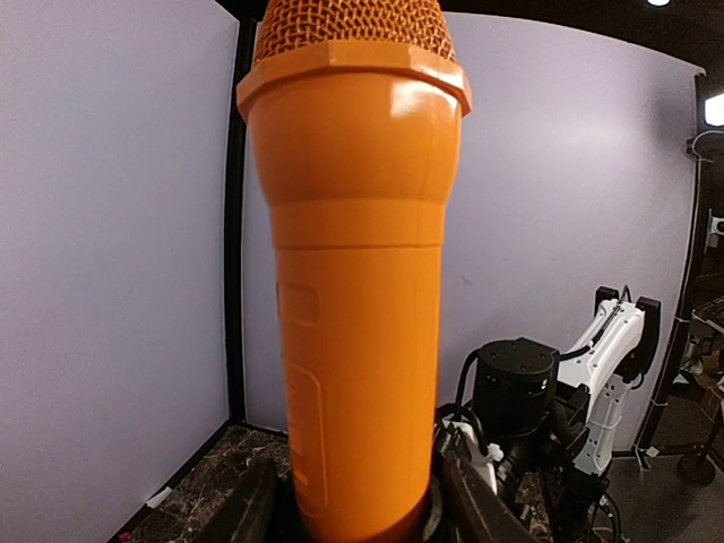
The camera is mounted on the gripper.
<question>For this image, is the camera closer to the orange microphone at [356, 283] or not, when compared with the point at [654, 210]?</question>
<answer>Yes</answer>
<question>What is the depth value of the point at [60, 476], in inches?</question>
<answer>Depth: 14.9 inches.</answer>
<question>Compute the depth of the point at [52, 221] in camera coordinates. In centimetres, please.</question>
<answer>Approximately 38.1 centimetres.</answer>
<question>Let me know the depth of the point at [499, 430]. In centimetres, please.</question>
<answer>It's roughly 25.3 centimetres from the lens.</answer>
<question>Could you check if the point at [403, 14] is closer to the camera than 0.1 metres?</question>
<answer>Yes</answer>
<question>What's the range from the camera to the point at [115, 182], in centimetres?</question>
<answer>Looks like 48.5 centimetres.</answer>
